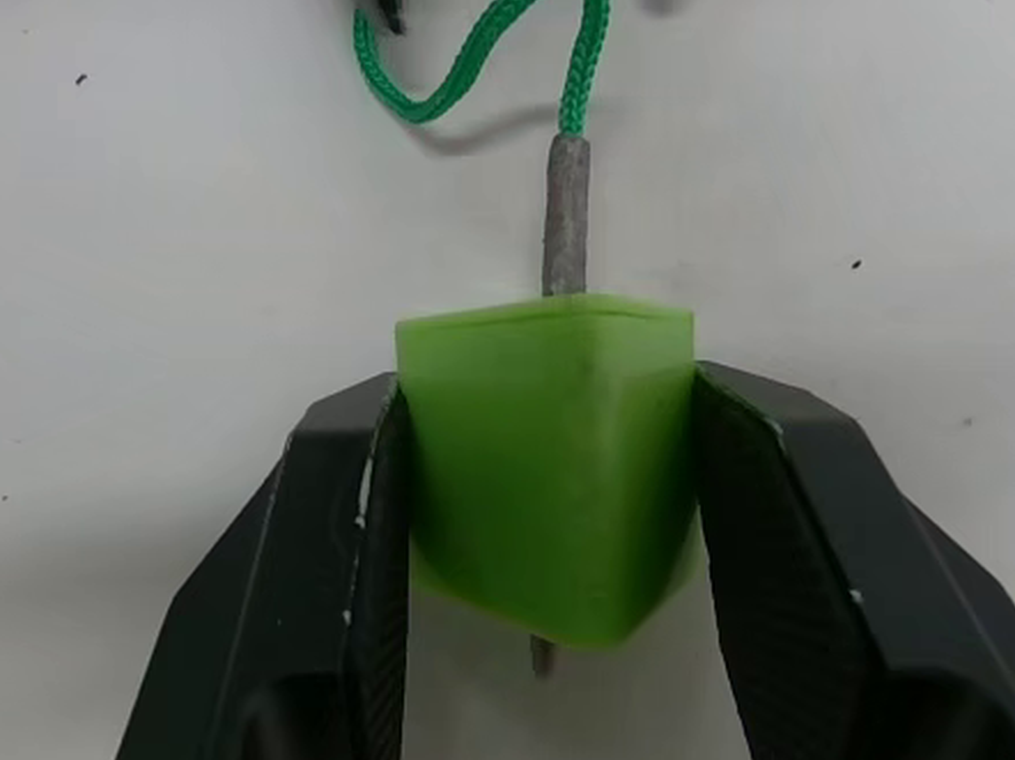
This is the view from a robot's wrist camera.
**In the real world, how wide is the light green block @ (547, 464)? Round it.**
0.03 m.

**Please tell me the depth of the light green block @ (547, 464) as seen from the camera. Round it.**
0.08 m.

